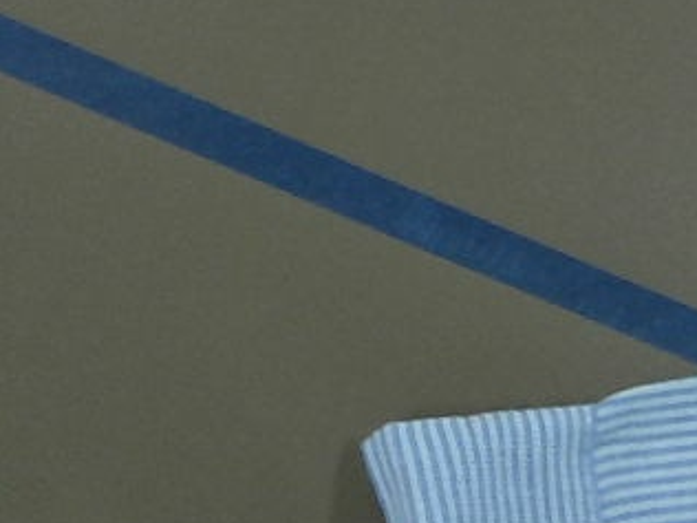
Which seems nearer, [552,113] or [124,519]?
[124,519]

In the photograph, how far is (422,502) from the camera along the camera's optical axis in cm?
17.0

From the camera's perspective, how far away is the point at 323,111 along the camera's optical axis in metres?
0.189

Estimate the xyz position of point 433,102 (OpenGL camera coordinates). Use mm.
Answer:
(16, 30, -192)

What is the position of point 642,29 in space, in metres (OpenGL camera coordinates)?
(0.059, 0.046, -0.199)

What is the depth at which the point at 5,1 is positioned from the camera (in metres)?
0.188

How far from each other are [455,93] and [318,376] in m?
0.059

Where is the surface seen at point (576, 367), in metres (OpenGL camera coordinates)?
(0.041, -0.019, -0.184)

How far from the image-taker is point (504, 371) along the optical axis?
0.183 m

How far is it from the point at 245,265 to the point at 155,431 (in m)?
0.032

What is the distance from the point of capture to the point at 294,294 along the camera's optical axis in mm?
182

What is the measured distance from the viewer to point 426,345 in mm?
182

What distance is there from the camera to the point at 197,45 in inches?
7.46

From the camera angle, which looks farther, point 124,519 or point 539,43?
point 539,43

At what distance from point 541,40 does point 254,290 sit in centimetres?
7.4

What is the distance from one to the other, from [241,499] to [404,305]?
43mm

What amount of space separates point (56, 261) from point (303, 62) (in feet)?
0.185

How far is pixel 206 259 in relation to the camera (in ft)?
0.596

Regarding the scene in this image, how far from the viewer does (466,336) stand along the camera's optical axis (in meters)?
0.183

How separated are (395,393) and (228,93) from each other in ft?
0.204
